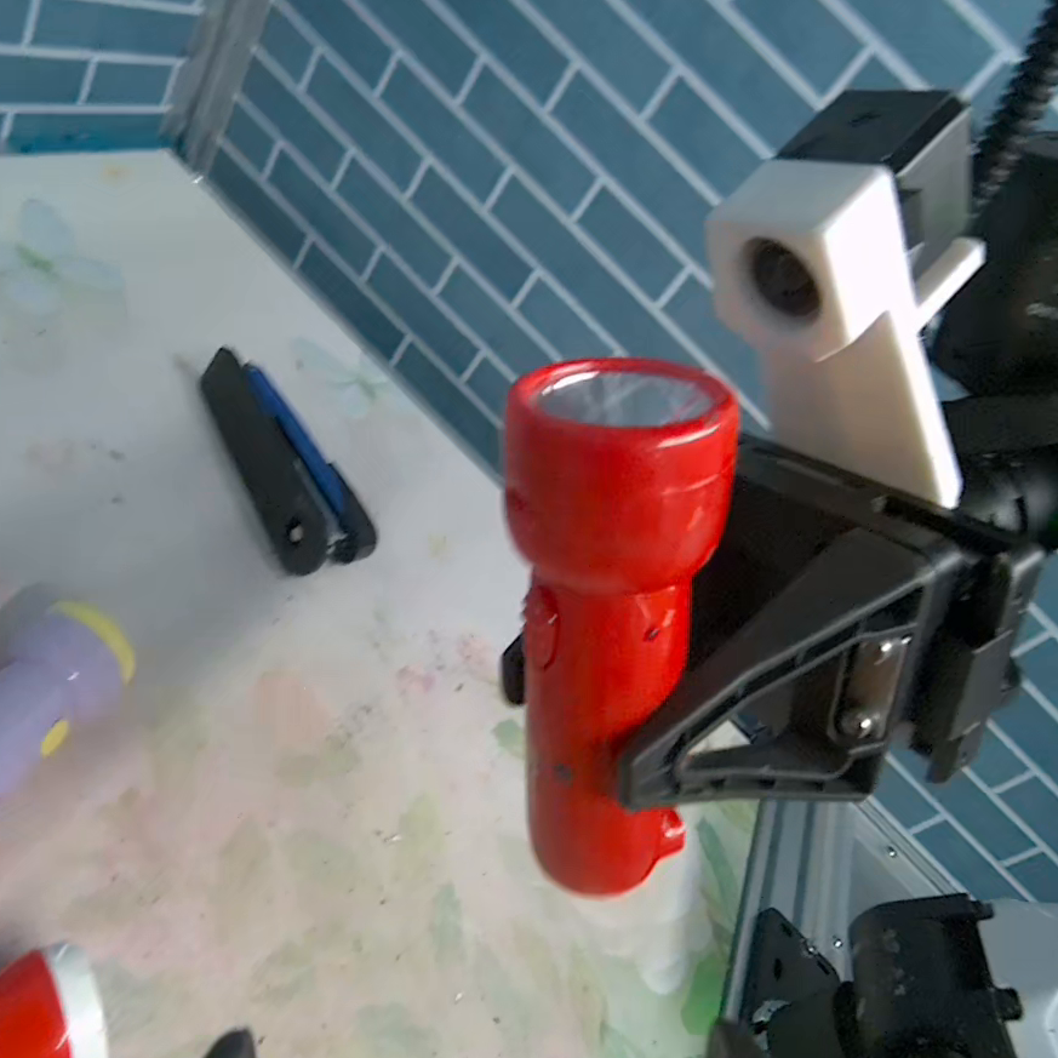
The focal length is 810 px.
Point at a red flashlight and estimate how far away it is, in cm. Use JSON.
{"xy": [622, 433], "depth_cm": 14.8}
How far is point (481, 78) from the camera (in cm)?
61.8
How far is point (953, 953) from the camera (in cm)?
41.0
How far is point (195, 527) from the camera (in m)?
0.465
